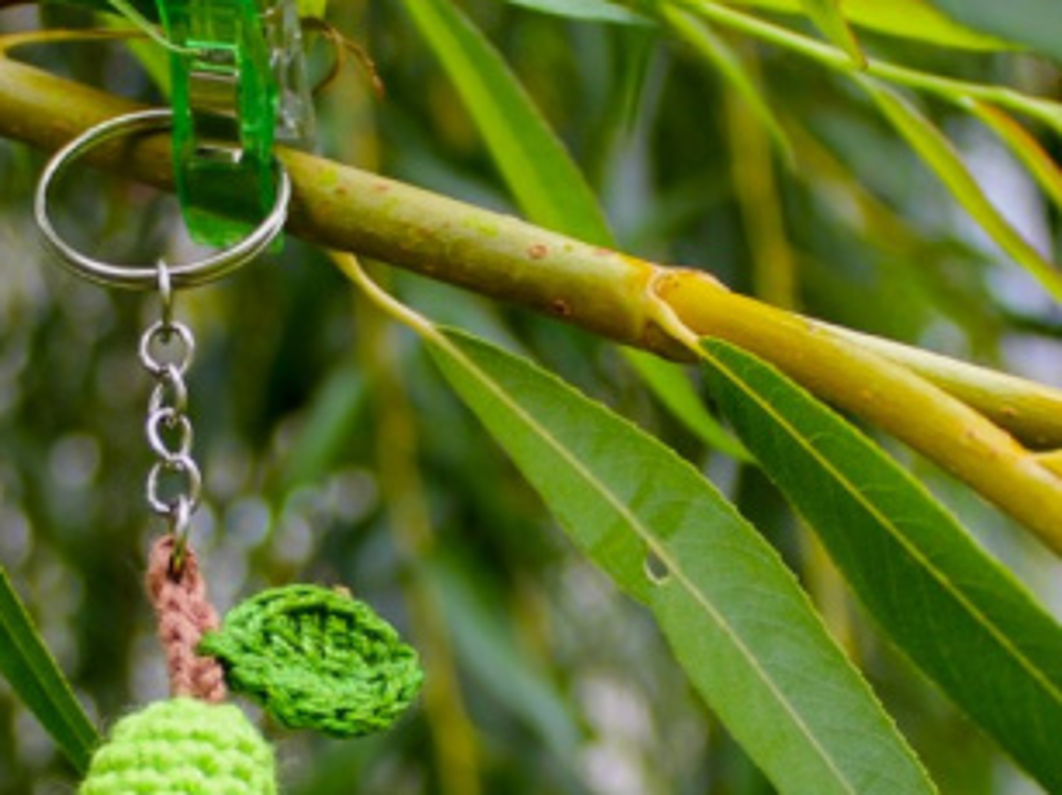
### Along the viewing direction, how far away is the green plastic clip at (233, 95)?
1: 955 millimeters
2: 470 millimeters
2: 470 millimeters

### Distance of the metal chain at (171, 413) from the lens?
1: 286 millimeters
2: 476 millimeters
2: 476 millimeters

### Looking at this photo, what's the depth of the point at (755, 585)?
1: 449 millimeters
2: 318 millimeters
1: 449 millimeters

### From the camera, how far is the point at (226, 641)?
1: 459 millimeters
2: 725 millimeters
1: 459 millimeters

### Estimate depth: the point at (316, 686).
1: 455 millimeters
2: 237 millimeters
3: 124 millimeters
1: 455 millimeters

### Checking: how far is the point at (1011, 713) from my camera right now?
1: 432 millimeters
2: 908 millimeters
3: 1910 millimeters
1: 432 millimeters

